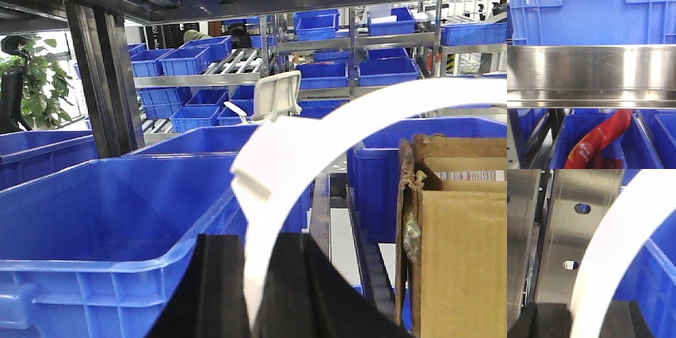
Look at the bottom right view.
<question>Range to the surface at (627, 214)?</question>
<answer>About 96 millimetres</answer>
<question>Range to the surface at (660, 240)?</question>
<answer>About 672 millimetres</answer>
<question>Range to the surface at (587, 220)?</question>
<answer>About 254 millimetres</answer>
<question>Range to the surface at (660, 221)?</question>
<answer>About 93 millimetres</answer>
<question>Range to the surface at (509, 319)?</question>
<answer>About 290 millimetres</answer>
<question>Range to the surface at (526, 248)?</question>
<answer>About 260 millimetres</answer>
